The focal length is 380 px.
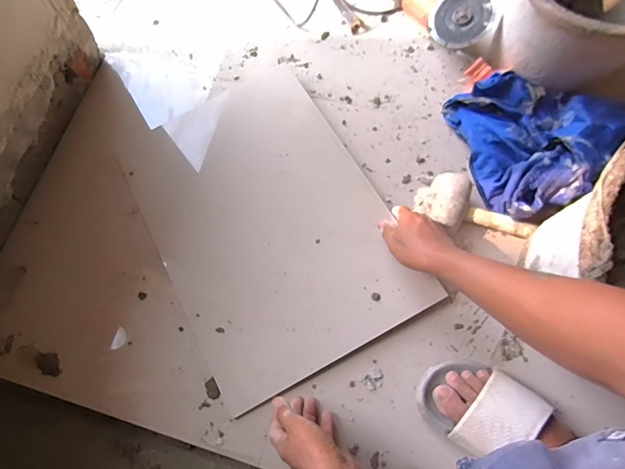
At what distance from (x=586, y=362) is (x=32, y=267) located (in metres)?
0.72

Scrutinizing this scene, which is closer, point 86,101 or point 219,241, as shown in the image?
point 219,241

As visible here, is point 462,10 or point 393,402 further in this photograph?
point 462,10

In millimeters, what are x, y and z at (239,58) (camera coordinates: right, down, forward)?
(-144, -341, 725)

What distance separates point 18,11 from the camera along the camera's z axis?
51.1cm

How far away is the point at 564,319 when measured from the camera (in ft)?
1.08

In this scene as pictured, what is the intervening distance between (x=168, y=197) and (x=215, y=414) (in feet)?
1.13

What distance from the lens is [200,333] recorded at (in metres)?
0.55

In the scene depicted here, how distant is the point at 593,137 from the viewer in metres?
0.59

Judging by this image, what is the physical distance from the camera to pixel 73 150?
64.5 cm

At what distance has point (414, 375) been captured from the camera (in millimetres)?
551

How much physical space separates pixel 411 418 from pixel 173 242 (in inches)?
17.08

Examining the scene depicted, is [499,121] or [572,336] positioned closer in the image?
[572,336]

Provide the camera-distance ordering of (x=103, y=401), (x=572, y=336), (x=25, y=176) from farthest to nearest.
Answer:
(x=25, y=176) > (x=103, y=401) > (x=572, y=336)

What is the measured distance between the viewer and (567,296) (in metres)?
0.34

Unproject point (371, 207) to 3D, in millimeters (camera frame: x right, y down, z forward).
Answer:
(89, -42, 605)

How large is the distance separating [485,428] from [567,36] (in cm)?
53.4

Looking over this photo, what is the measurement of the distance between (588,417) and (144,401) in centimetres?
59.9

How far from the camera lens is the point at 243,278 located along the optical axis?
57.4 centimetres

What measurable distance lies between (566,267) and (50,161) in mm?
794

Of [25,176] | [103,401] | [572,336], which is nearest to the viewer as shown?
[572,336]

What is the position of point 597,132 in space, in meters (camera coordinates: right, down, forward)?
(0.404, -0.147, 0.589)

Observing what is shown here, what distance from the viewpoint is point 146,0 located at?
764mm
